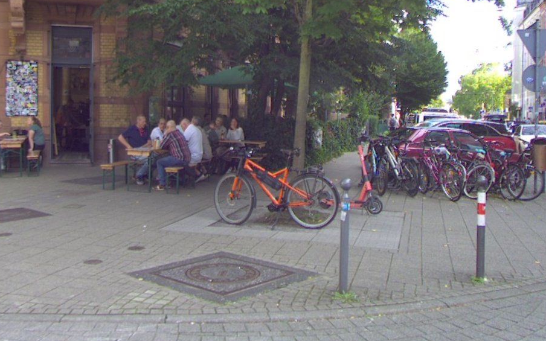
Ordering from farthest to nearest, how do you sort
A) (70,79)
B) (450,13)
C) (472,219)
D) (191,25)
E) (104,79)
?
(70,79), (104,79), (450,13), (191,25), (472,219)

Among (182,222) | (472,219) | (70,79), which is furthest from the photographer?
(70,79)

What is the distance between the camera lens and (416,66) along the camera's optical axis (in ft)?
231

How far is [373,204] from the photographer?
30.9 ft

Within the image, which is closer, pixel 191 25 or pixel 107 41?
pixel 191 25

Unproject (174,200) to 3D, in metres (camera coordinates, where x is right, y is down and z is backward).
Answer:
(-1.68, 0.47, -9.99)

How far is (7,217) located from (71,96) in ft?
46.7

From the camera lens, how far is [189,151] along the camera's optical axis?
37.8ft

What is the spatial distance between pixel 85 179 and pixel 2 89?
443 centimetres

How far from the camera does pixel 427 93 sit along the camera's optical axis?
3077 inches

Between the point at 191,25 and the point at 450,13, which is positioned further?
the point at 450,13

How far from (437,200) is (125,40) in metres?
7.47

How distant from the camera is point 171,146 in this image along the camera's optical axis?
11.5m

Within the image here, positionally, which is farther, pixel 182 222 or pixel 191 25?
pixel 191 25

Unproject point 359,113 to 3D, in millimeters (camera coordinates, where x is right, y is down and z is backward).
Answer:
(3832, -2520, -27746)

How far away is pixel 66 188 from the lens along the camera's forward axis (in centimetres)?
1125

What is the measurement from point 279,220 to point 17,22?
9.55m

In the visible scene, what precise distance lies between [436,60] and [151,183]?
211 ft

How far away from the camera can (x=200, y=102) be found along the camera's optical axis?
2005 cm

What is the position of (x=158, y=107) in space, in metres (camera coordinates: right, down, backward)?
(-3.21, -1.70, -16.41)

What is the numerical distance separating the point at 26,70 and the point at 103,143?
2714mm

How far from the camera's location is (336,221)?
831 cm

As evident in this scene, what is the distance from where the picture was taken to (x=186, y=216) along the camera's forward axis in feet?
28.2
